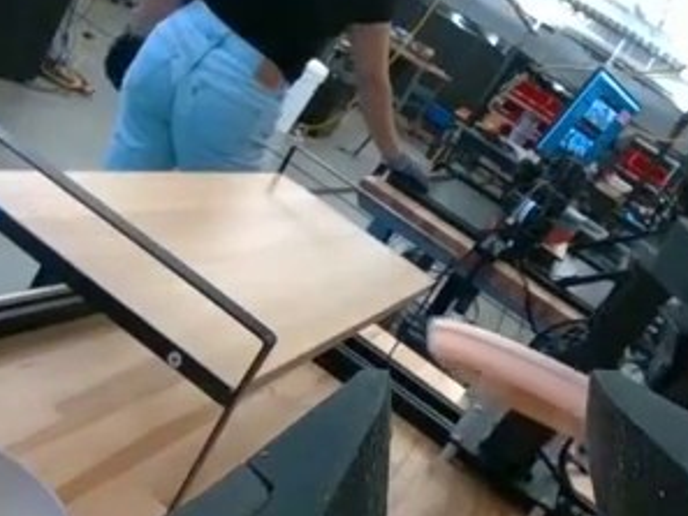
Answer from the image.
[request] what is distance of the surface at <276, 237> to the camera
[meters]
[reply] 0.60 meters
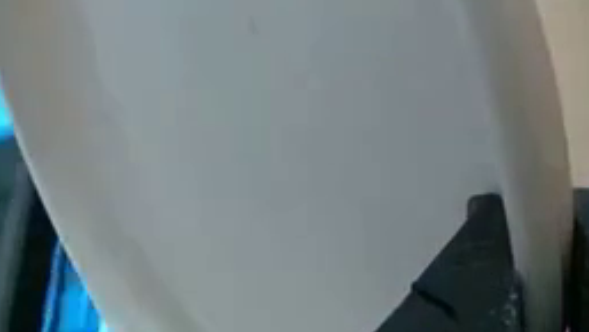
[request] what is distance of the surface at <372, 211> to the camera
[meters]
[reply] 0.15 meters
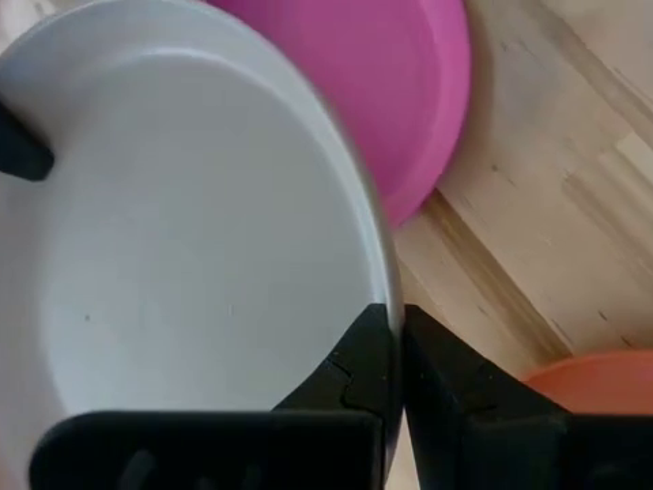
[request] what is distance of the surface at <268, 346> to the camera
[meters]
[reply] 0.13 meters
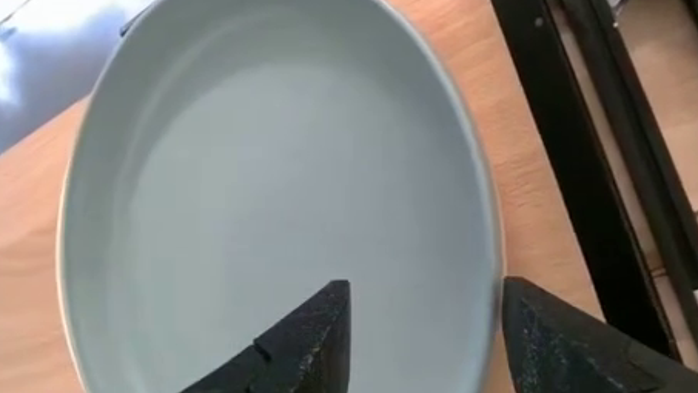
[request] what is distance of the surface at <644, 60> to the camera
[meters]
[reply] 0.26 meters
